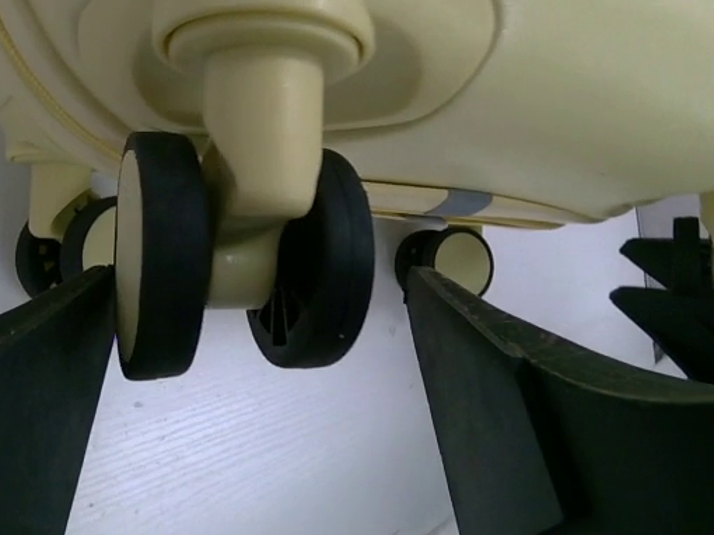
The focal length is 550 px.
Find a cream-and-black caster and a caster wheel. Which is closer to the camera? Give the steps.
Cream-and-black caster: pixel (458, 252), depth: about 38.2 cm
Caster wheel: pixel (163, 227), depth: about 9.8 cm
Compare the depths: 9.8 < 38.2
Closer: caster wheel
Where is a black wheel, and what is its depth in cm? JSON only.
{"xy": [38, 273], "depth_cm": 24.5}
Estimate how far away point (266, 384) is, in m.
0.338
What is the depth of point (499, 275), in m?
0.494
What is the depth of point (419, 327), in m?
0.139
